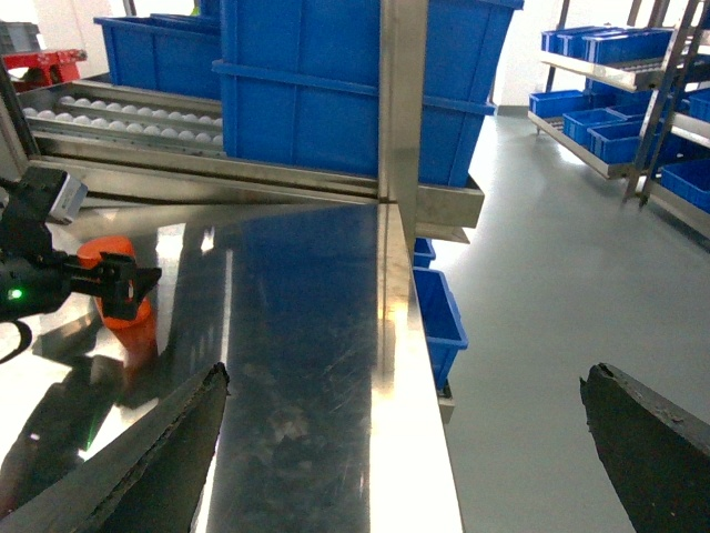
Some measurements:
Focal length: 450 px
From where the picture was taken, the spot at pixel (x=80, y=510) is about 64 millimetres away.
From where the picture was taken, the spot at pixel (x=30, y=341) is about 439 millimetres away.
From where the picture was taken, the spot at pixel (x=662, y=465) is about 75 millimetres away.
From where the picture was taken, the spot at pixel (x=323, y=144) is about 803 millimetres away.
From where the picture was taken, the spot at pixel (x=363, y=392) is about 380 millimetres away.
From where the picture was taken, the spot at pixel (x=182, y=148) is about 919 millimetres away.
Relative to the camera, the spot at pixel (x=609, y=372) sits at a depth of 91 millimetres.
